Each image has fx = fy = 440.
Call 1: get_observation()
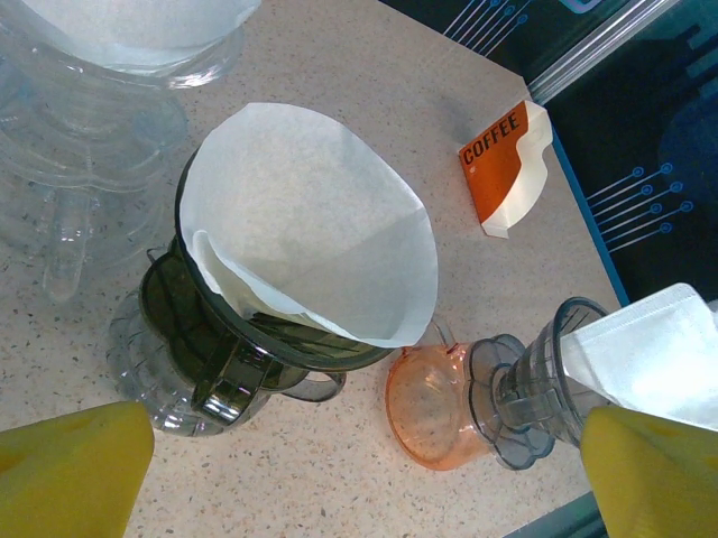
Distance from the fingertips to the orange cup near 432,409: 32.0cm.
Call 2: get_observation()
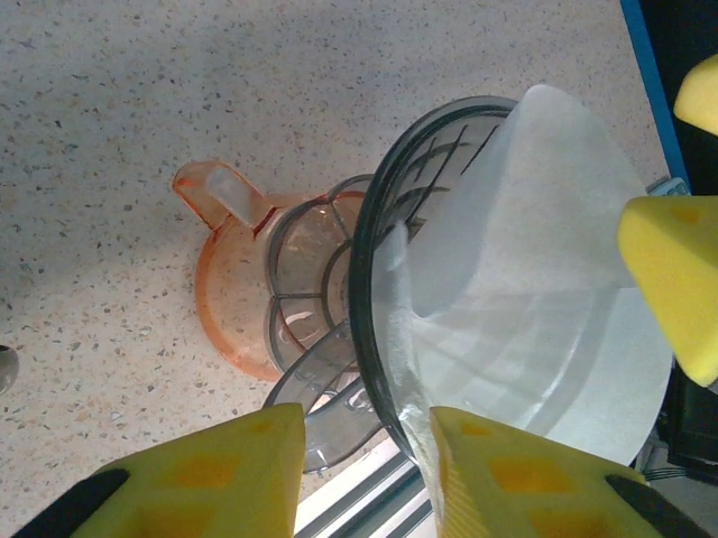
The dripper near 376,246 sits 3.9cm from the gripper's fingertips.
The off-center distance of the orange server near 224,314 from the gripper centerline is 7.6cm to the left.
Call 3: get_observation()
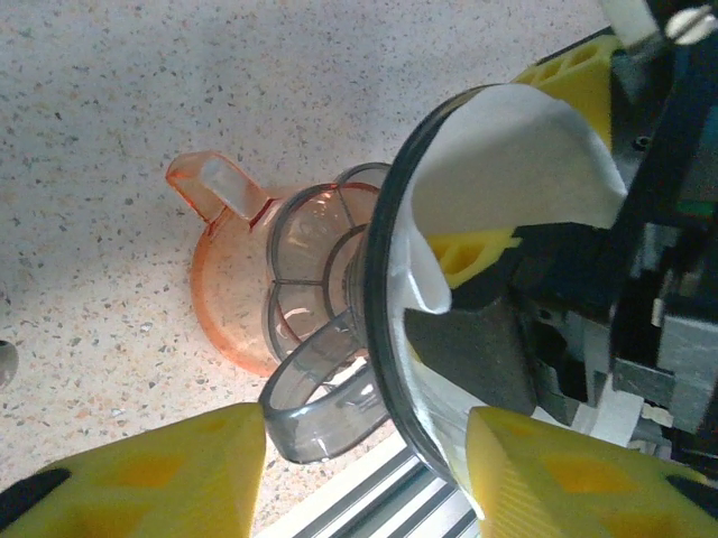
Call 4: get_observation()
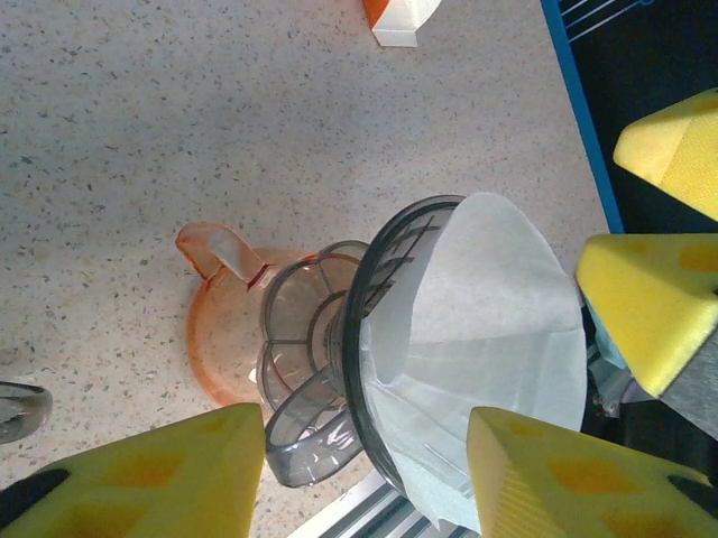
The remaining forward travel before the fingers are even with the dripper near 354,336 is 3.6cm.
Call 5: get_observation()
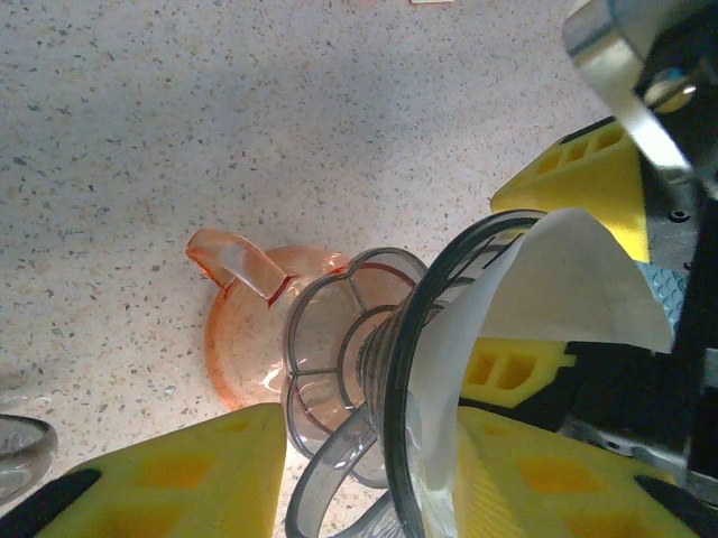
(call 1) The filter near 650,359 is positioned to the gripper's right.
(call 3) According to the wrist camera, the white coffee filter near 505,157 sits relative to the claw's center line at 4.6cm up.
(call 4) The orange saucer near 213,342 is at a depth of 25.9cm.
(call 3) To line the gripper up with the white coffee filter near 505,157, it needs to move 3.7cm to the right.
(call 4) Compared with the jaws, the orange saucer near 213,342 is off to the left.
